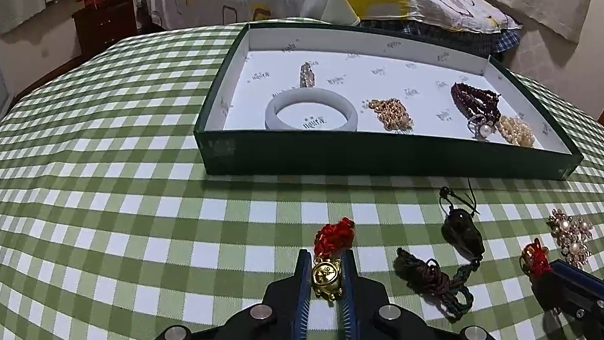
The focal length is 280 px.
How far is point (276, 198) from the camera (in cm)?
15.8
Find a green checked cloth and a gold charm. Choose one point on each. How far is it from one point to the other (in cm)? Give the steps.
Green checked cloth: pixel (102, 238), depth ≈ 12.3 cm
Gold charm: pixel (325, 273), depth ≈ 12.5 cm
Offset across the image ≈ 13.3 cm
Depth offset = 12.5 - 12.3 = 0.2 cm
Distance = sqrt(offset across the image^2 + depth offset^2) = sqrt(13.3^2 + 0.2^2) = 13.3 cm
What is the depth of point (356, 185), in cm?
17.1
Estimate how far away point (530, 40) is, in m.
1.127
